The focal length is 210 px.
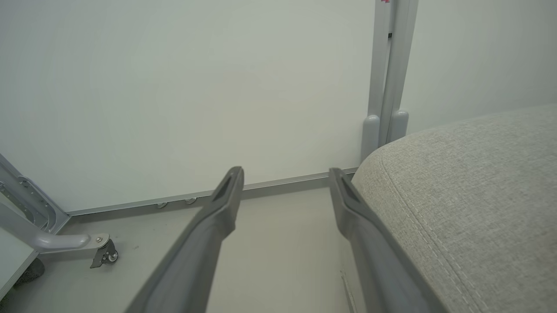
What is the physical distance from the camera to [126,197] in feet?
2.117

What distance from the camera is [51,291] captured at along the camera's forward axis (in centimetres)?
52.6

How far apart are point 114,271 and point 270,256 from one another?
16.87 inches

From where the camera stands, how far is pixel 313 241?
1.755ft

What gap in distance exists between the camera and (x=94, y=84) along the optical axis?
44.6cm

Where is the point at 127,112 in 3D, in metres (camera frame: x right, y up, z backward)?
(-0.356, 0.096, -0.490)

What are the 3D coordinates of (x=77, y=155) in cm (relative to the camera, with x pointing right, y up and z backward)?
(-54.2, -0.6, -54.8)

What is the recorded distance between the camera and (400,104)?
0.534 m

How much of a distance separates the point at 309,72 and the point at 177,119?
32.9 centimetres

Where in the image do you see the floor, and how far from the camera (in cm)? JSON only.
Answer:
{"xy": [270, 251], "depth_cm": 53.8}

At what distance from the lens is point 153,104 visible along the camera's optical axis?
484 millimetres

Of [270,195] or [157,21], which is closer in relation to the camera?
[157,21]

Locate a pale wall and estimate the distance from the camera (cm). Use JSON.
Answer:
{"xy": [173, 87], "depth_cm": 46.5}

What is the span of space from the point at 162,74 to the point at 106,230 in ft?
1.900

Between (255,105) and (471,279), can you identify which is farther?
(255,105)

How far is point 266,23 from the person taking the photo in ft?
1.340

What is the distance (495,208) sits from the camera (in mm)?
160

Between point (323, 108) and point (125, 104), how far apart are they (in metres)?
0.466

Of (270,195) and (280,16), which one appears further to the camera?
(270,195)
